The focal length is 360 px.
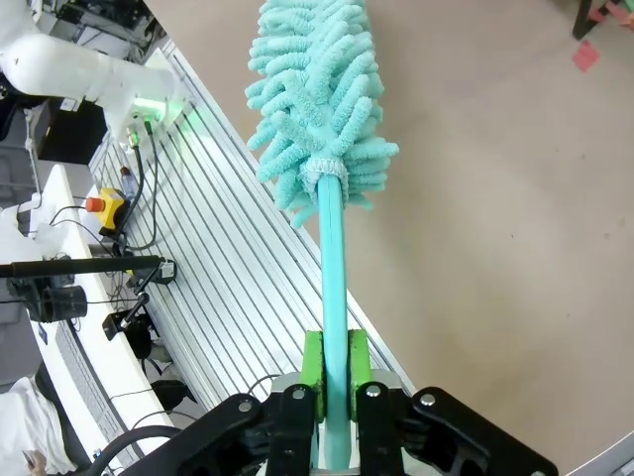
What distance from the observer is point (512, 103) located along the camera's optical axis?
1.033ft

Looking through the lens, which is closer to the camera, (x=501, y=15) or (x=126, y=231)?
(x=501, y=15)

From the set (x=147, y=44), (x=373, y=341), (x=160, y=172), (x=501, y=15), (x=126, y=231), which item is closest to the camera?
(x=501, y=15)

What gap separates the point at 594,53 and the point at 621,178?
5.63 inches

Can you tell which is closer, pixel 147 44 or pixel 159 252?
pixel 159 252

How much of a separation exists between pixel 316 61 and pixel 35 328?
128.9cm

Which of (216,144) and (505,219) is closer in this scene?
(505,219)

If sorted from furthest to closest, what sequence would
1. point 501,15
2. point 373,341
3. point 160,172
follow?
point 160,172
point 373,341
point 501,15

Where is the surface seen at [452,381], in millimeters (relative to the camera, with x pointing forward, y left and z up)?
(354, -150, -150)

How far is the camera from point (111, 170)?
835 millimetres

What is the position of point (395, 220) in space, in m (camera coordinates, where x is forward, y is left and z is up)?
(0.380, -0.087, 0.026)

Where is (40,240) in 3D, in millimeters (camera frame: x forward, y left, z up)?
(746, 726, 12)

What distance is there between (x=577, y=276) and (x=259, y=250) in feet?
1.626

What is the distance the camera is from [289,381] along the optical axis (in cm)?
11.6

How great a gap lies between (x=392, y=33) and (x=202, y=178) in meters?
0.463

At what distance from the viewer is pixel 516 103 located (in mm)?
313

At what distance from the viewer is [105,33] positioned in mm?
1635

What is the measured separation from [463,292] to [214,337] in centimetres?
50.9

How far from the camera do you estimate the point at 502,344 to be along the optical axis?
330 millimetres

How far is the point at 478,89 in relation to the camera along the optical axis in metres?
0.330

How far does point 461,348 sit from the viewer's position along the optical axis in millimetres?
350

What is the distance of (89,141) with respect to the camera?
6.200ft

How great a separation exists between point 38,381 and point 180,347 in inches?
36.66
